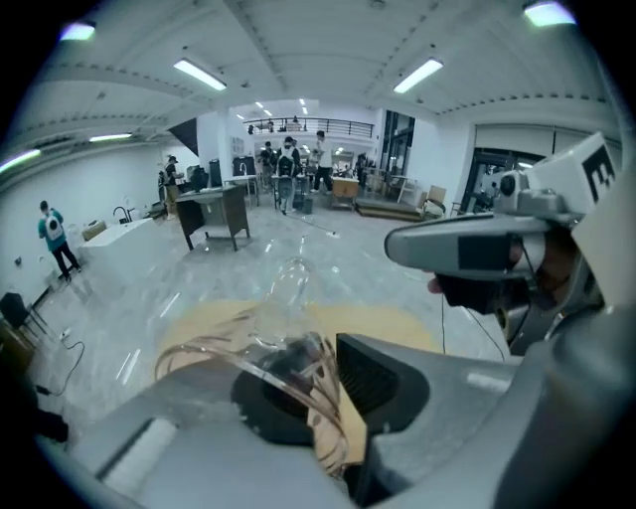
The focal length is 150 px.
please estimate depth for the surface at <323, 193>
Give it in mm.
approximately 3879 mm

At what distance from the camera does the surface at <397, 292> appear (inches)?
approximately 51.5 in

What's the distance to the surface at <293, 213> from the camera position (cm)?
approximately 306.8 cm

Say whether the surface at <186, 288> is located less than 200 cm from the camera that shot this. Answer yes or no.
yes

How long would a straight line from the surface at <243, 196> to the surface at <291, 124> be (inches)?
approximately 213.2 in

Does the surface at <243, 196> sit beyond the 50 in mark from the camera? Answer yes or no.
yes

